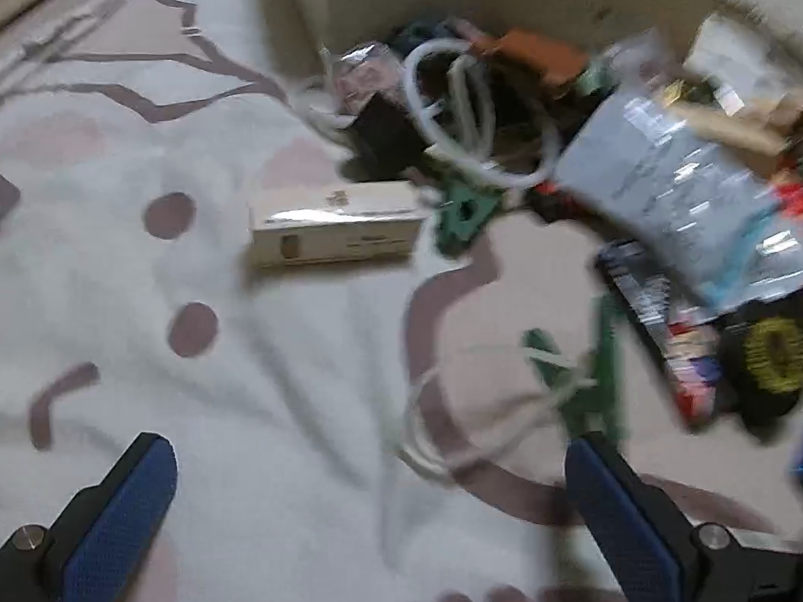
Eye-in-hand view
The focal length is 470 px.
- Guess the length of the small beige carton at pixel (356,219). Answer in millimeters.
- About 55 millimeters
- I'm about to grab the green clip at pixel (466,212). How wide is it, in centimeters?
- About 1.8 centimeters
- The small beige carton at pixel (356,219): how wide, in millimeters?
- About 24 millimeters
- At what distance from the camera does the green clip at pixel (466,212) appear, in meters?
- About 0.177 meters
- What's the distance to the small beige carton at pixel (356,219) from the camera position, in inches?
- About 5.6 inches
